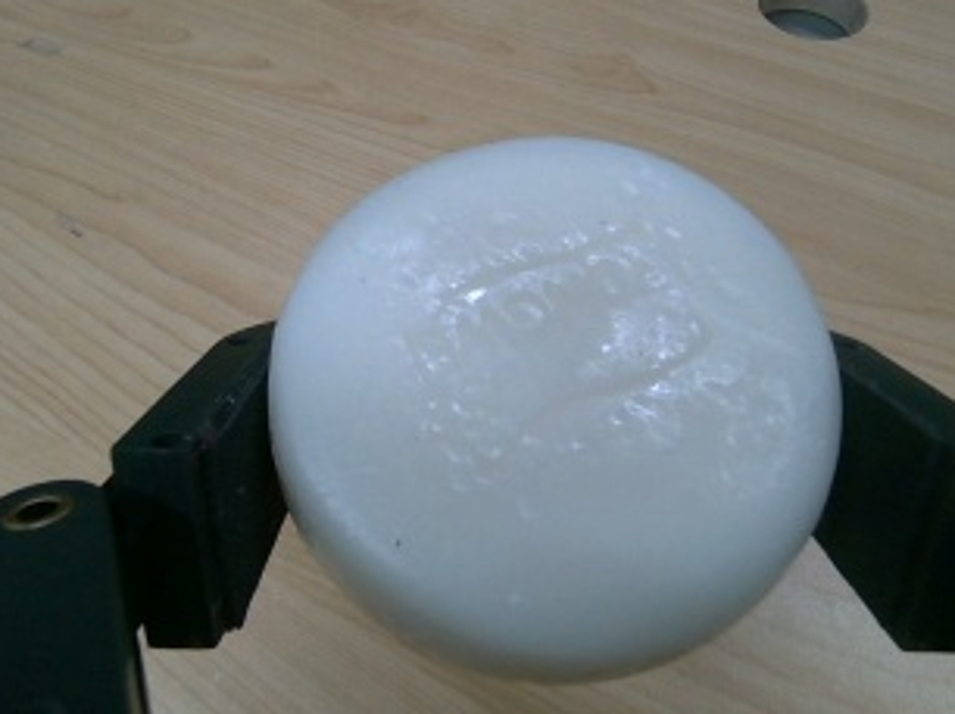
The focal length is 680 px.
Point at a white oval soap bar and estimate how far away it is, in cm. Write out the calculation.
Pixel: (557, 388)
Endpoints: (269, 408), (837, 408)
Size in the image = 837 − 269 = 568 px
Actual size ≈ 6.5 cm
Depth = focal length × actual size ÷ size in the image = 680 × 6.5 ÷ 568 = 7.8 cm
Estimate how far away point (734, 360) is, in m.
0.075
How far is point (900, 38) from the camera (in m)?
0.306
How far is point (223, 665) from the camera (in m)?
0.181
